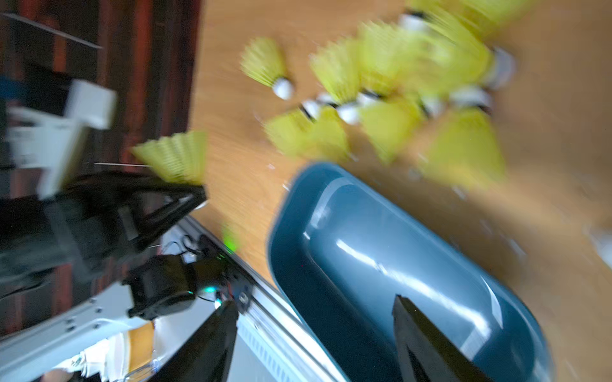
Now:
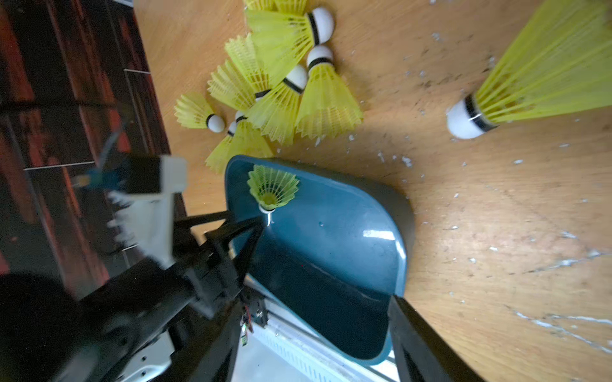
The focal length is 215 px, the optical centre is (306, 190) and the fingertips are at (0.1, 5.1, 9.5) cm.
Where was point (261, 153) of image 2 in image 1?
[335, 151]
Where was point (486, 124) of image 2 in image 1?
out of view
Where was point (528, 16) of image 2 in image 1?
out of view
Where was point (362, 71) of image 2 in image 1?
[513, 139]
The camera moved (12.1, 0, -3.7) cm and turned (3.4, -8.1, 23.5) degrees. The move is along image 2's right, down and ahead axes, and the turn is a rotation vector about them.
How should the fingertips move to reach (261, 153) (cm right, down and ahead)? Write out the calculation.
Match in image 1: (335, 151)
Lens distortion: small
Corrected for the turn = (335, 151) rotated by (-3.4, 8.1, -23.5) degrees = (350, 148)
Shift in x = 350 − 261 = 89 px
Pixels from centre = 350 − 306 = 44 px
Depth = (focal length × move right − pixels from centre × move ahead) ÷ shift = (215 × 12.1 − 44 × (-3.7)) ÷ 89 = (2601.5 − (-162.8)) ÷ 89 = 2764.3 ÷ 89 = 31.1 cm
Right of the camera ≈ -6.5 cm
Down from the camera ≈ -5.0 cm
Offset = (right, down, depth) − fingertips = (-6.5, -5.0, 31.1) − (0.1, 5.1, 9.5) = (-6.6, -10.1, 21.6) cm
Is that point where the fingertips would close? no
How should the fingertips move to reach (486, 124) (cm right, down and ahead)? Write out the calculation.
Match in image 1: out of view, so can't triangulate
Depth by eye ≈ 13.2 cm
Right of the camera ≈ 11.1 cm
Down from the camera ≈ -3.8 cm
Offset = (right, down, depth) − fingertips = (11.1, -3.8, 13.2) − (0.1, 5.1, 9.5) = (11.0, -8.9, 3.7) cm
Is that point where the fingertips would close? no
